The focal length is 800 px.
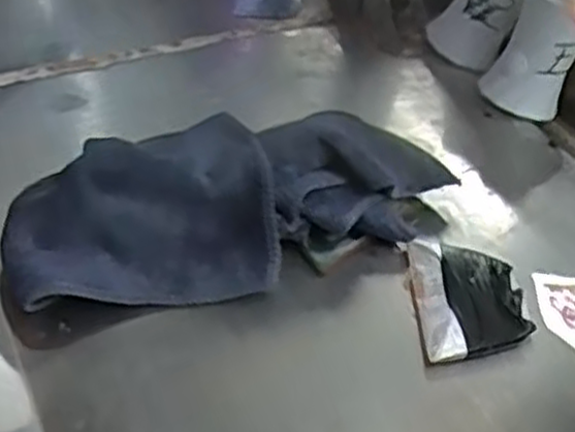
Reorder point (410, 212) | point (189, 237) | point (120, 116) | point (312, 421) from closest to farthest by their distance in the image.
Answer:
point (312, 421), point (189, 237), point (410, 212), point (120, 116)

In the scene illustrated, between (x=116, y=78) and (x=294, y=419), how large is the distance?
0.329 meters

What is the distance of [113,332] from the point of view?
41.2 cm

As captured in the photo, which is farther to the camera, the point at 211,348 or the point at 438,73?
the point at 438,73

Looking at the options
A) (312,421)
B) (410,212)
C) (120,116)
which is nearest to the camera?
(312,421)

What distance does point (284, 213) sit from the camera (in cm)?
43.1

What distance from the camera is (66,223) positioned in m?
0.426

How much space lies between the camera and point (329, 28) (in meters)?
0.671

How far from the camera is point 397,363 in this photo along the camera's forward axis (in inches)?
15.97

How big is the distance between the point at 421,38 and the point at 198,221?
0.292 m

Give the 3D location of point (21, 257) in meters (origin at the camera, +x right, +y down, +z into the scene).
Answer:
(-0.141, 0.022, 0.421)

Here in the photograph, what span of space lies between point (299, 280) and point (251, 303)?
0.110 feet

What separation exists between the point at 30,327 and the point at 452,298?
223mm

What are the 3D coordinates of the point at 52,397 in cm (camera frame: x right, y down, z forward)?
(-11.5, 8.8, 38.7)

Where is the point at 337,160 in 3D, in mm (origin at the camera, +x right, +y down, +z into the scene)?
(28, -31, 451)

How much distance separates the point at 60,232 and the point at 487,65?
1.184 feet

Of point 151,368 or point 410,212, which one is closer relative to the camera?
point 151,368

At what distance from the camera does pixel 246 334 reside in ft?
1.350

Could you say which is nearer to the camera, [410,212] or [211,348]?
[211,348]

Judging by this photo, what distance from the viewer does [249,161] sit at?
0.444 m

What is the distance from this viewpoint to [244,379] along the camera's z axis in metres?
0.387

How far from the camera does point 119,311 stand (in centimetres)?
41.8

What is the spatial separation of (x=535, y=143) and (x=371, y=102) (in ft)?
0.520
